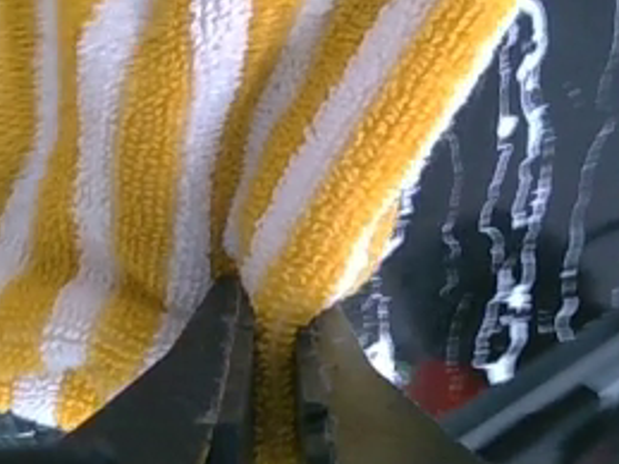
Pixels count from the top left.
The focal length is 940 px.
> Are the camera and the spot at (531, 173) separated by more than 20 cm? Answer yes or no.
yes
